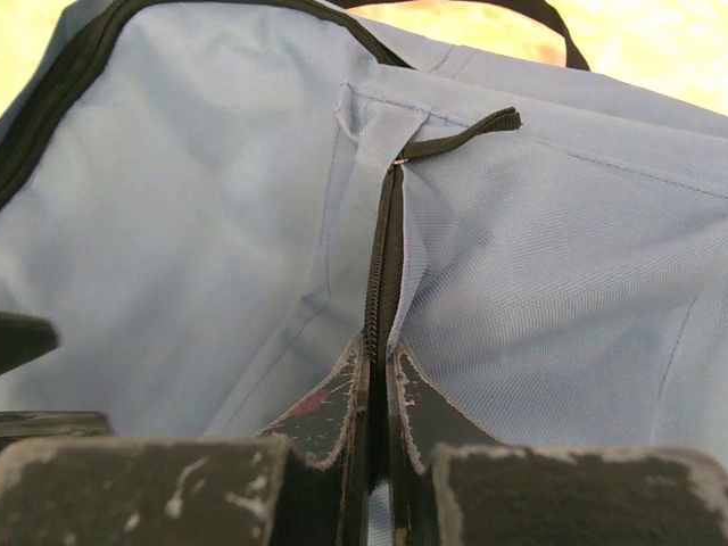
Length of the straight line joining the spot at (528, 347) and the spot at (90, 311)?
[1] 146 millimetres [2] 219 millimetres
2
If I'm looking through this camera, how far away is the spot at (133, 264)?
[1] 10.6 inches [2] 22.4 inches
1
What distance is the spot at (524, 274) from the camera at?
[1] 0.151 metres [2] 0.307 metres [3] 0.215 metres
3
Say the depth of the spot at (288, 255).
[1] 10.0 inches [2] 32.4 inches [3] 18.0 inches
1
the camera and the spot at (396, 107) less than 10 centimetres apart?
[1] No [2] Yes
1
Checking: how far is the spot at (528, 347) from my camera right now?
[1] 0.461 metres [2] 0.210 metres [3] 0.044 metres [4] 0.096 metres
2
